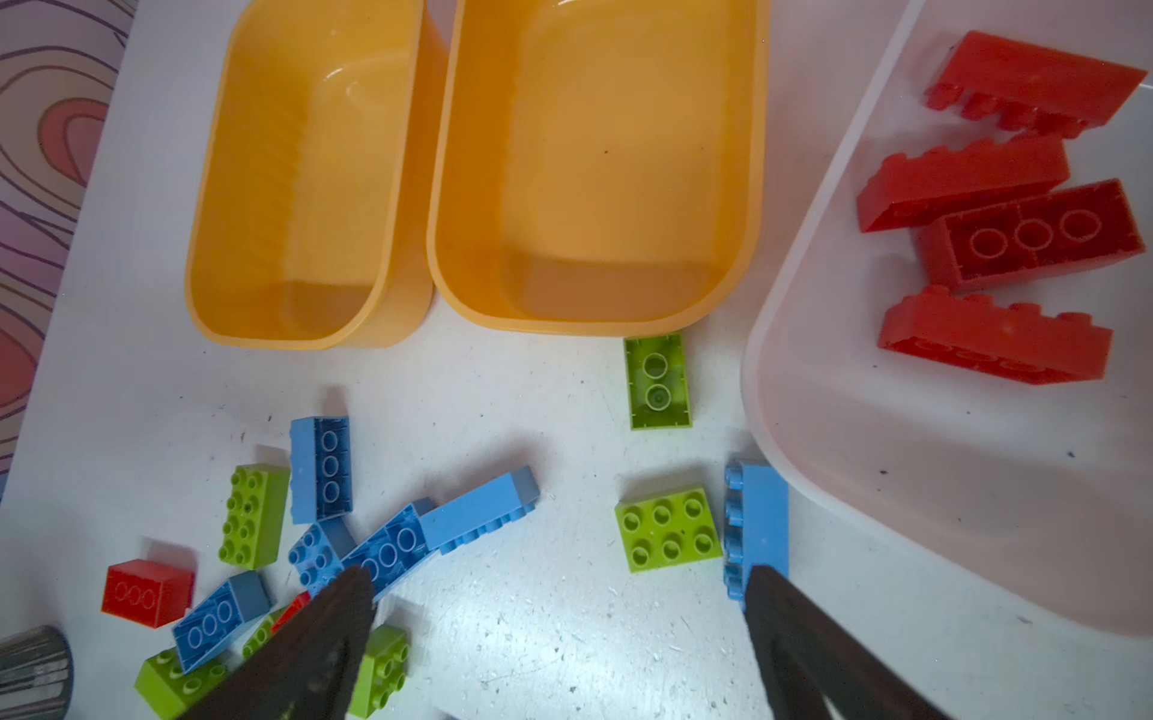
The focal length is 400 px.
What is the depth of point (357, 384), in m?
0.300
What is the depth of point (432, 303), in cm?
28.9
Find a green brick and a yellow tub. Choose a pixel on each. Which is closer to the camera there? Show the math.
Green brick: at (666, 523), depth ≈ 20.5 cm
Yellow tub: at (594, 223), depth ≈ 25.6 cm
Compare the depths: 20.5 < 25.6
Answer: green brick
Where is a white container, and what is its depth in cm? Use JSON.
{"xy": [1003, 471], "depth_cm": 18.6}
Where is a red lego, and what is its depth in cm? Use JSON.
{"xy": [1003, 76], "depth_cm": 18.0}
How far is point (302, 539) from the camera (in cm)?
27.1
